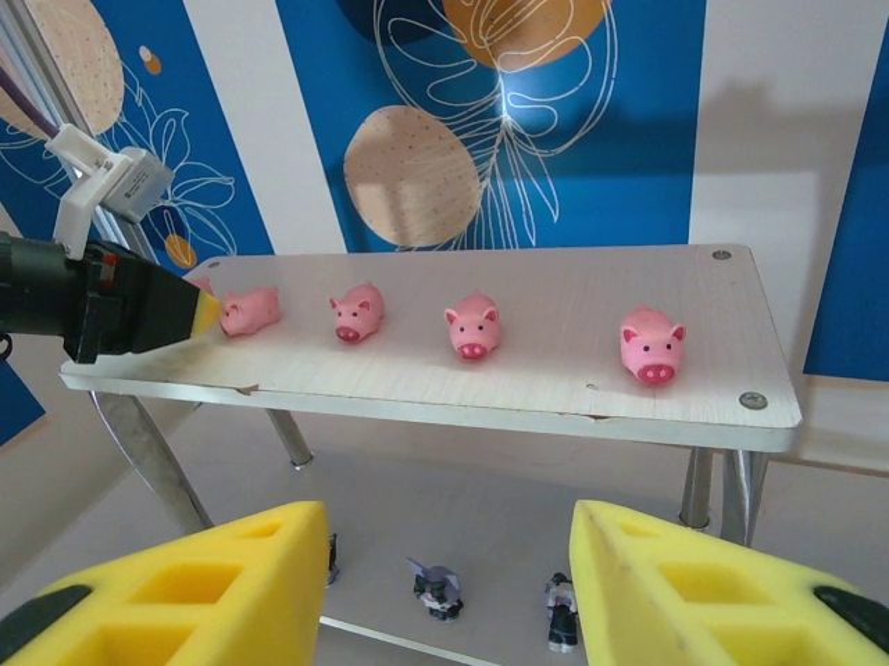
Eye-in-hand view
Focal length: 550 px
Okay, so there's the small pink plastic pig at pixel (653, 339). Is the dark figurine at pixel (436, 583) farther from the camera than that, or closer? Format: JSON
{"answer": "farther"}
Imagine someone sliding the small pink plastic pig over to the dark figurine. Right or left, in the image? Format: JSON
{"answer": "left"}
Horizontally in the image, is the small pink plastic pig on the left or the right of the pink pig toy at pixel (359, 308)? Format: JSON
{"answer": "right"}
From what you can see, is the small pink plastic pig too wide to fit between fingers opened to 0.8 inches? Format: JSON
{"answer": true}
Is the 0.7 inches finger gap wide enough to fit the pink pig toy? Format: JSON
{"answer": false}
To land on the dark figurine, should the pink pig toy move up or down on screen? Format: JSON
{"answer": "down"}
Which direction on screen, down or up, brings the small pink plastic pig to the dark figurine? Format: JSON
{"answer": "down"}
